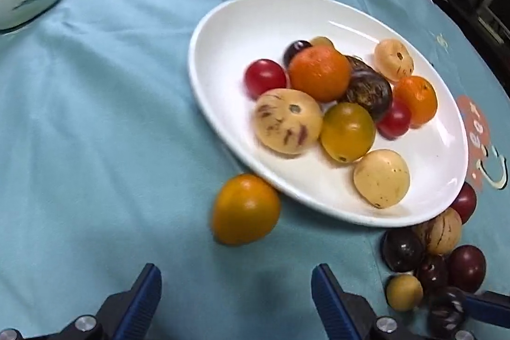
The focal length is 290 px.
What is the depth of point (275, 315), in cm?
15.7
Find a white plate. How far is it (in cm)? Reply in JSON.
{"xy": [247, 29], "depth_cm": 23.1}
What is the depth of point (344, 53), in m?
0.253
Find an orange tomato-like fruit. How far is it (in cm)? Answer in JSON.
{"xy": [247, 210], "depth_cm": 15.1}
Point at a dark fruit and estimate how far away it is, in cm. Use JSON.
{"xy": [402, 250], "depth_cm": 16.5}
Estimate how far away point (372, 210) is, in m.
0.174
